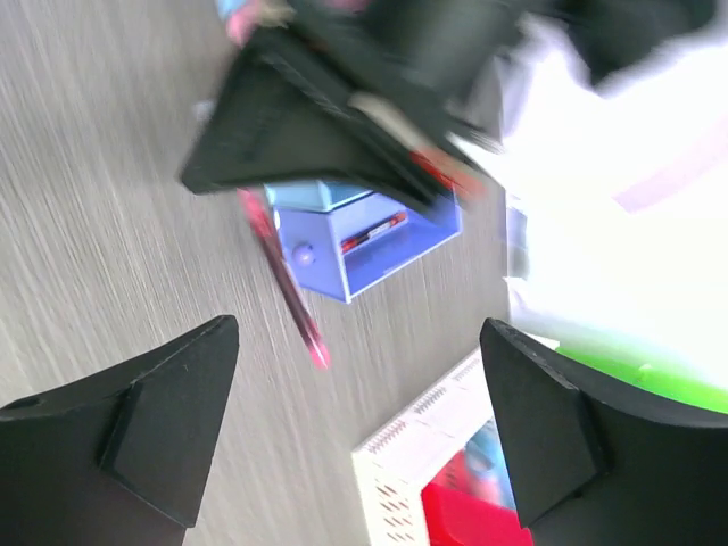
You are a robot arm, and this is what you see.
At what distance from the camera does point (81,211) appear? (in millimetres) 284 mm.
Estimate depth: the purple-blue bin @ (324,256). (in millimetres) 350 mm.
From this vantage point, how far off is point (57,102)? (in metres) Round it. 0.27 m.
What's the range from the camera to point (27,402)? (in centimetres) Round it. 8 cm.
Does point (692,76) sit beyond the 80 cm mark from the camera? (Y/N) N.
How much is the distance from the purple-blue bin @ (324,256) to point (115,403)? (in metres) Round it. 0.27 m.
